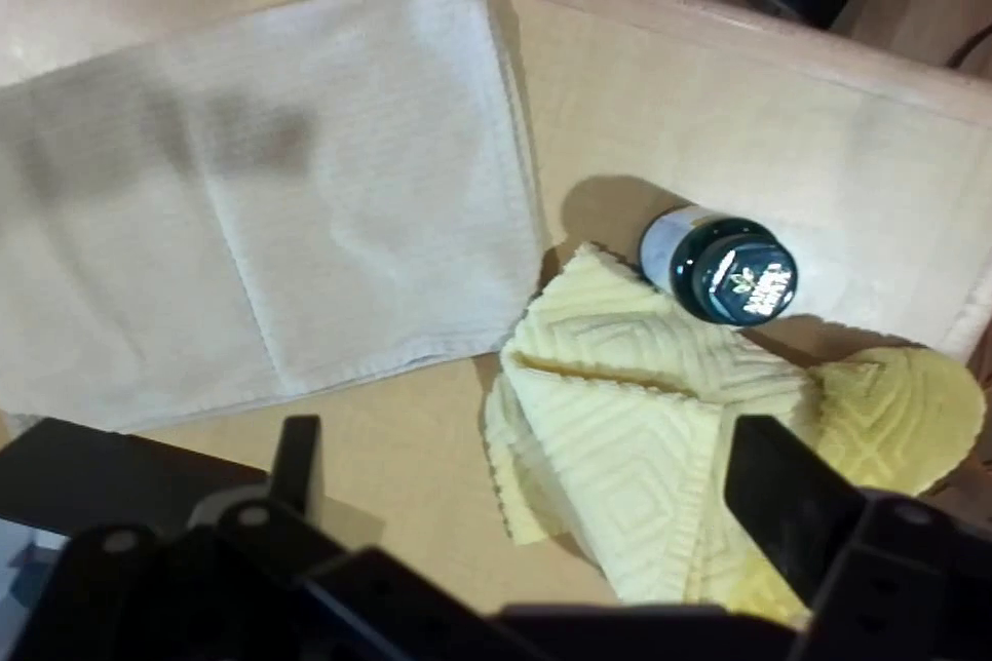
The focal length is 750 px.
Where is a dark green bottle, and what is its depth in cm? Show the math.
Location: (716, 260)
Edge pixels: (705, 319), (731, 216)
Span in pixels = sqrt((731 - 705)^2 + (319 - 216)^2) = 106 px
Physical span: about 4.8 cm
Distance = focal length * physical span / span in pixels = 750 * 4.8 / 106 = 34.0 cm
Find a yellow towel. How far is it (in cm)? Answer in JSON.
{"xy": [628, 383], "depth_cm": 39.4}
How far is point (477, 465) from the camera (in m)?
0.47
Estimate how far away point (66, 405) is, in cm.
48.6
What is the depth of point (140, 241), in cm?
44.6
